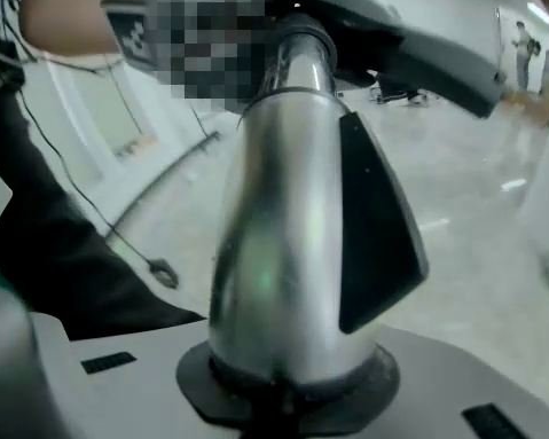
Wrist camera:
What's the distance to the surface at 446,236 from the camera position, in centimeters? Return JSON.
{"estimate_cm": 34.6}

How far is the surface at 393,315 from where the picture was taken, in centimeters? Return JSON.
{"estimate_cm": 28.8}

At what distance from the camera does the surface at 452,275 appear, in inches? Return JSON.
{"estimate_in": 10.9}

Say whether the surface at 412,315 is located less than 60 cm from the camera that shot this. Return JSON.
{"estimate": true}

